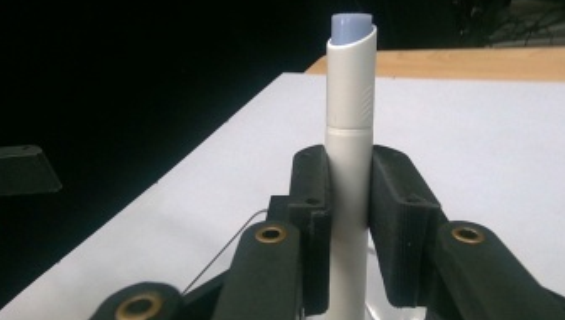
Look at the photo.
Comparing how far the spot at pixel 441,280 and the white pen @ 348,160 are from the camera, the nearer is the spot at pixel 441,280.
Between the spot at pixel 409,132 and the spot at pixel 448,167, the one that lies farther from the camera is the spot at pixel 409,132.
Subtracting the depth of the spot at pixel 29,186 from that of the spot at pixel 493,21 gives 60.2 inches.
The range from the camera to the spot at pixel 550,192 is 9.0 inches.
